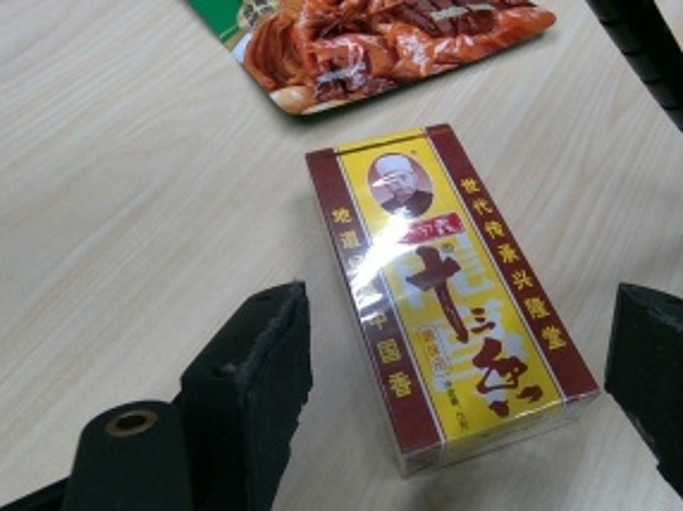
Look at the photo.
Side to side, the width of the yellow-and-maroon box is about 0.058 meters.
Comparing the yellow-and-maroon box and the packet near [328, 53], the more distant object is the packet.
The estimated distance from the packet near [328, 53] to the yellow-and-maroon box near [481, 368] is 0.182 meters.
